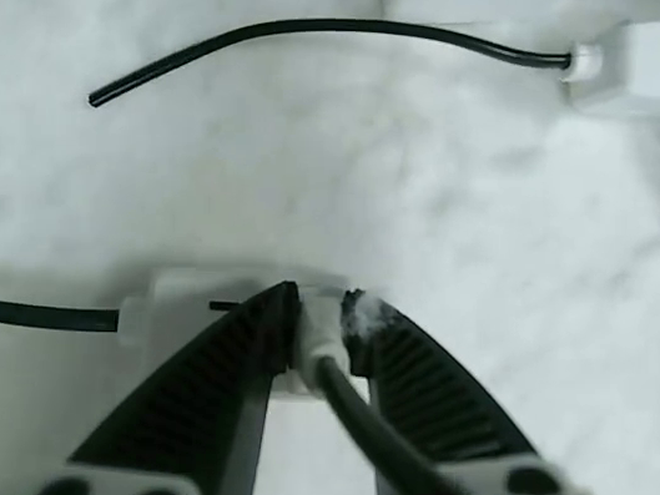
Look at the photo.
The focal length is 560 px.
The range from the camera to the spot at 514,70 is 6.0 in.
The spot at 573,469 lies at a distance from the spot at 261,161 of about 4.4 in.
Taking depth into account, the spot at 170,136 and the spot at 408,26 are 2.8 in apart.
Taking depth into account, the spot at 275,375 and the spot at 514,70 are 4.0 in apart.
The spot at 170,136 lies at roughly 5.7 in from the camera.
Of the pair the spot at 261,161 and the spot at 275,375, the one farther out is the spot at 261,161.
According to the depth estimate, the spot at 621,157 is 5.9 in from the camera.
